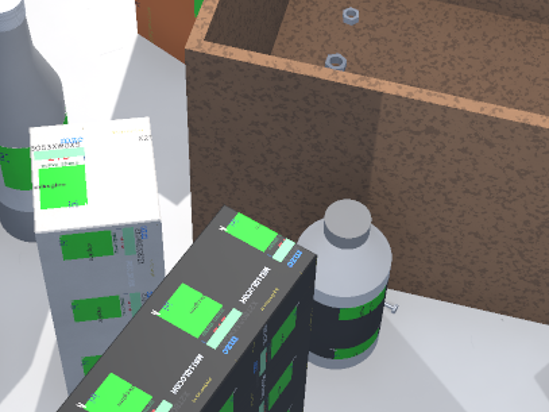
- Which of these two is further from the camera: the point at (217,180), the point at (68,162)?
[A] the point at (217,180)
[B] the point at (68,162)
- A
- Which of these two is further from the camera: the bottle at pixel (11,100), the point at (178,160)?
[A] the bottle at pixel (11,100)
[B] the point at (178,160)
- B
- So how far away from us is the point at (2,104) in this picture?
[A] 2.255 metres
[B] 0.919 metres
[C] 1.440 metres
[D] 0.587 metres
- B
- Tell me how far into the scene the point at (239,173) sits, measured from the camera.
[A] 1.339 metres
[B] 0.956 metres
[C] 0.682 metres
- B
